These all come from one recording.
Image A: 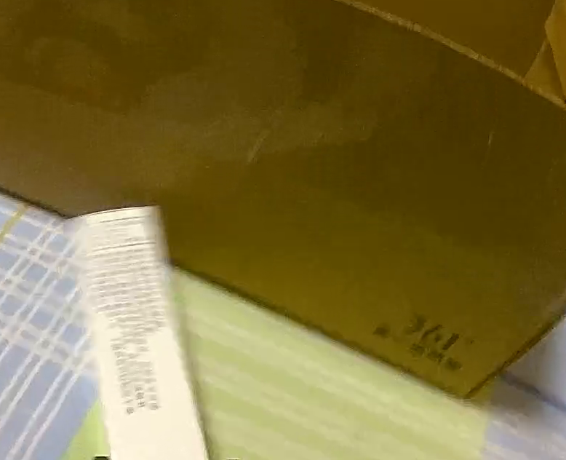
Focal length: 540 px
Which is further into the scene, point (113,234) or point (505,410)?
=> Point (505,410).
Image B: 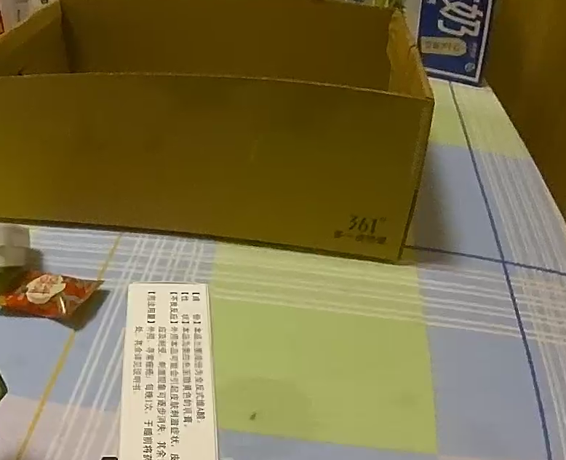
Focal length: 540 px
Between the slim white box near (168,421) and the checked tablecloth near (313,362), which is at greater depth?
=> The checked tablecloth.
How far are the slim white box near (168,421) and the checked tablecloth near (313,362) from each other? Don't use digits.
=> Twenty centimetres.
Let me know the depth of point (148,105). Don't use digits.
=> Thirty-three centimetres.
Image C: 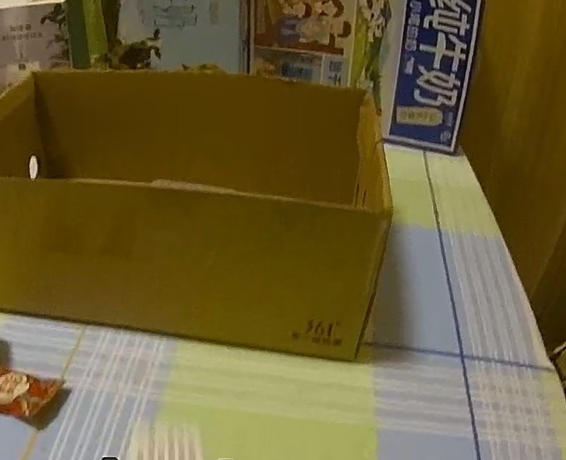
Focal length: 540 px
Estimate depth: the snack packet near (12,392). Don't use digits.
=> Thirty-one centimetres.
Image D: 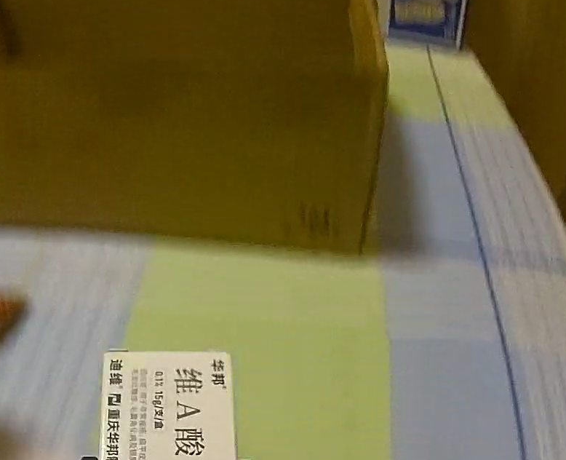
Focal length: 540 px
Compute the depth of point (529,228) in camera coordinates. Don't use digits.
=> Thirty-eight centimetres.
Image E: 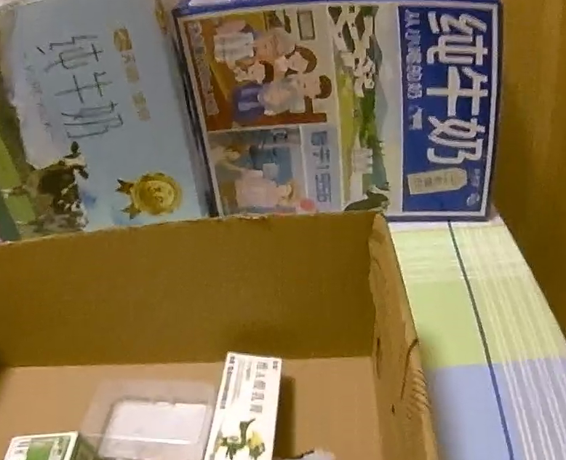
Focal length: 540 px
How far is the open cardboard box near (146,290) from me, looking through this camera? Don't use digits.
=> Thirty-five centimetres.
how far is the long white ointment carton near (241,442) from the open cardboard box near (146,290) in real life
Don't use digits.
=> Twelve centimetres.
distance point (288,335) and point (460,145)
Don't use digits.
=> Twenty-five centimetres.
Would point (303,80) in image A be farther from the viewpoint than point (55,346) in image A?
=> No.
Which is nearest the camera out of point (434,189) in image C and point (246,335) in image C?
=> Point (246,335) in image C.
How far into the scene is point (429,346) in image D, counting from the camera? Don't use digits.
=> Thirty centimetres.
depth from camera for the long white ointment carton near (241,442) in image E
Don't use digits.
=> Thirty centimetres.
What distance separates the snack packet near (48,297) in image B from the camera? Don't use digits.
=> Thirty-two centimetres.
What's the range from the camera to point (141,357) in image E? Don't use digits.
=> Thirty-nine centimetres.
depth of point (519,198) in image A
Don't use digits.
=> Fourteen centimetres.
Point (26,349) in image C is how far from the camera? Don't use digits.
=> Thirty-six centimetres.
